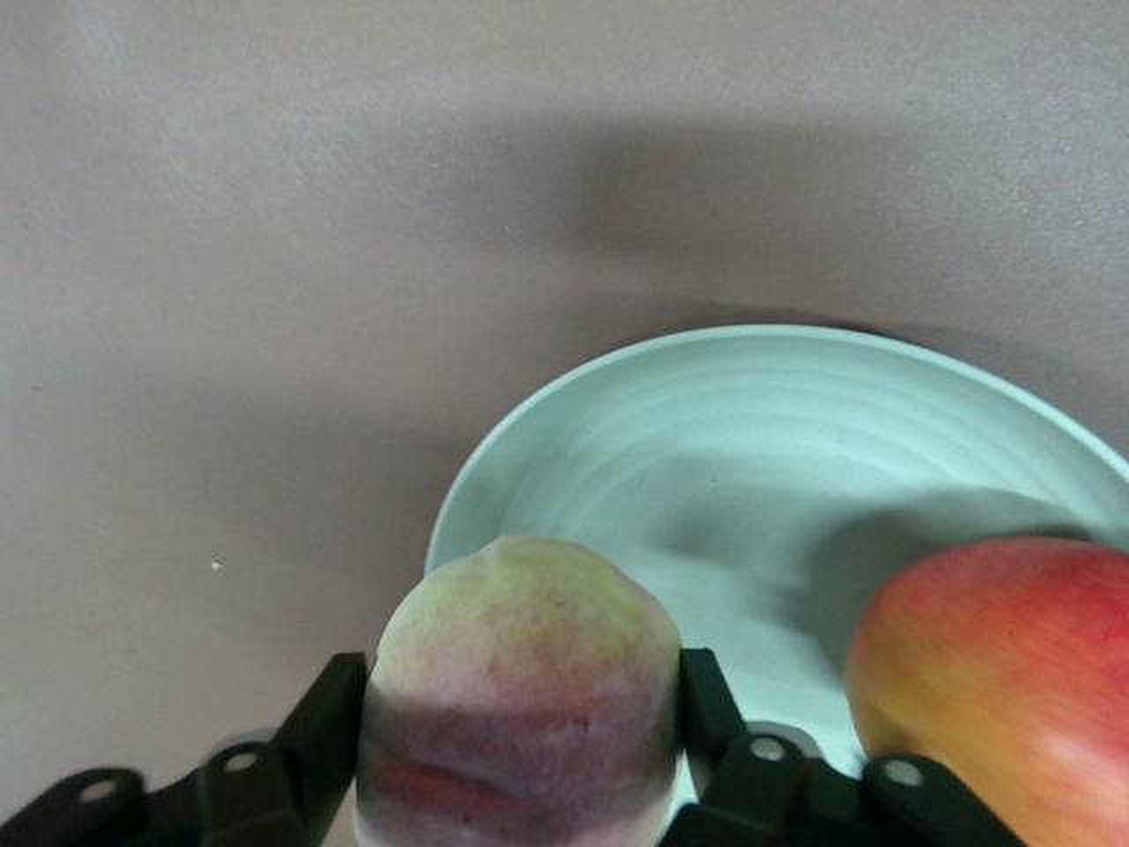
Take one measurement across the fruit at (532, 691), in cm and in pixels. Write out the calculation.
Real size ~ 6.2 cm
Edges: (367, 691), (676, 691)
Size in pixels = 676 - 367 = 309 px
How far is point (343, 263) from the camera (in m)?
0.24
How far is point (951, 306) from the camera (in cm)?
17.7
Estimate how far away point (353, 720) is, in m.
0.14
